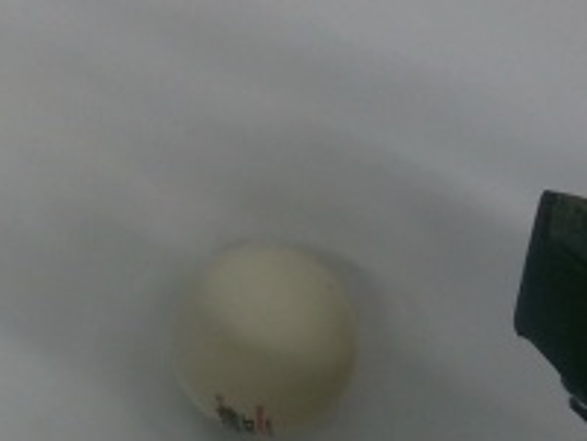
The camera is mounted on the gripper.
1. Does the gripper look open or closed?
Can't tell; too little of it is visible
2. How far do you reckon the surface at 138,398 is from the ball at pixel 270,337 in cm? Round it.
Somewhere around 5 cm.
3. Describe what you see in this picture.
A round, cream-white object with small dark and red markings sits on a plain pale grey surface, with a dark object partly in view at the right edge.
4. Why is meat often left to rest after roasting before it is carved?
Resting helps the meat keep its juices, so less runs out when it is cut.
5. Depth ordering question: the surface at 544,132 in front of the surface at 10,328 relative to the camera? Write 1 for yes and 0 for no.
0
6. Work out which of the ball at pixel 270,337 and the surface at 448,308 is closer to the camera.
That's the ball at pixel 270,337.
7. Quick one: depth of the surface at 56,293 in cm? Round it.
Depth: 16 cm.
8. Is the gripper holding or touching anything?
Nothing that can be seen
